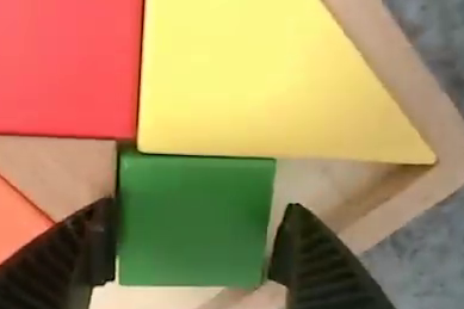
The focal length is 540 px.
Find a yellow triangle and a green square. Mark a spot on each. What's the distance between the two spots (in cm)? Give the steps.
Yellow triangle: pixel (248, 48), depth: about 11.3 cm
Green square: pixel (195, 218), depth: about 12.6 cm
Gap across the image: about 3.9 cm
Depth gap = 12.6 - 11.3 = 1.3 cm
Total distance = sqrt(gap across the image^2 + depth gap^2) = sqrt(3.9^2 + 1.3^2) = 4.1 cm
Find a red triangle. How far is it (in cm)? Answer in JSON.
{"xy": [29, 11], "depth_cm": 10.9}
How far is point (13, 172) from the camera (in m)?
0.13
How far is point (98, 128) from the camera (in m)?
0.12
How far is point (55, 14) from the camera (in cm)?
10.9
